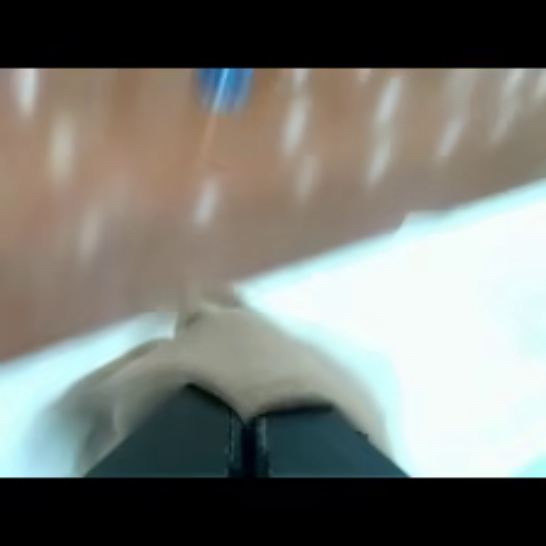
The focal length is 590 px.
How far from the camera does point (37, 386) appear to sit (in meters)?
0.674

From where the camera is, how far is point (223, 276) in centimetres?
82.5

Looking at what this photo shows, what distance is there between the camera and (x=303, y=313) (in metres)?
0.816

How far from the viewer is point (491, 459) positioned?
28.82 inches

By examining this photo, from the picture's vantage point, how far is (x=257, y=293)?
82.1 centimetres
